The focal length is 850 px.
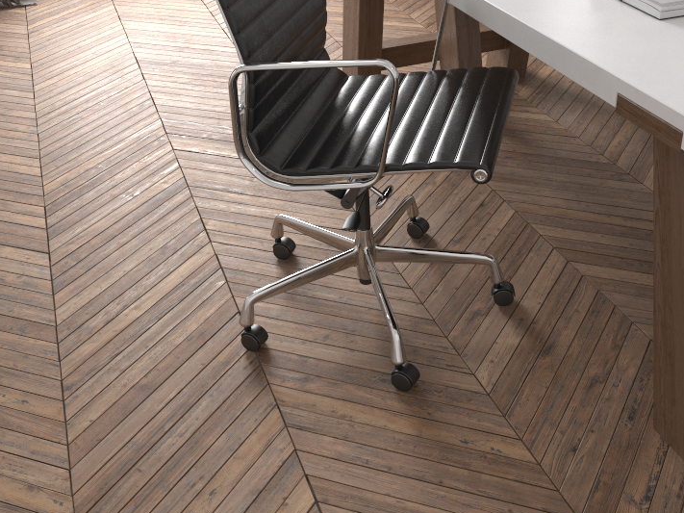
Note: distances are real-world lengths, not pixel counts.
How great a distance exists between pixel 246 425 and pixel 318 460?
0.19 m

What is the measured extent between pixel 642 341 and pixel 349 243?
750 millimetres

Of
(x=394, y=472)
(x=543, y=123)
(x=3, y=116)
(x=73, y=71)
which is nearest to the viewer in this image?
(x=394, y=472)

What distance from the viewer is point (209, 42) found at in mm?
3947

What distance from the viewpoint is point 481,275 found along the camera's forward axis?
2.28 metres

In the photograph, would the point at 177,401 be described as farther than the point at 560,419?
Yes

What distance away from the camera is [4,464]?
1.83m

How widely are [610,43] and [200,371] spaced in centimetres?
117

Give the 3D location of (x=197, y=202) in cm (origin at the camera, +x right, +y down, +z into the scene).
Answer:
(-45, -17, 270)

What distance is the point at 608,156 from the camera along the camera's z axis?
280cm

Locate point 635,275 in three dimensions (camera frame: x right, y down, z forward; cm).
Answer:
(78, 5, 223)

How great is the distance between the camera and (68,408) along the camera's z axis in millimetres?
1952

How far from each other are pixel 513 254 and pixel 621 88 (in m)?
0.93

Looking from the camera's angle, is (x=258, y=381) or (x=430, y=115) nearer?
(x=430, y=115)

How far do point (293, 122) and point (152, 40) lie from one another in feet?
7.76

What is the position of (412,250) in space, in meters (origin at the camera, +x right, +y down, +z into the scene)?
(0.18, -0.01, 2.12)

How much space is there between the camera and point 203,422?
1888mm

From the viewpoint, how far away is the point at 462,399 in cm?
189

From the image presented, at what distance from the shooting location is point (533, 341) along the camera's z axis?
2041mm

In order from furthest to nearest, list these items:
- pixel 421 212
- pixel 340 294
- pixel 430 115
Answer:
1. pixel 421 212
2. pixel 340 294
3. pixel 430 115

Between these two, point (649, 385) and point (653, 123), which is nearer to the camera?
point (653, 123)

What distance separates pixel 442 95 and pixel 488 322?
0.58 m

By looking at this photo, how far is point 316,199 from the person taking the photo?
2.67 m
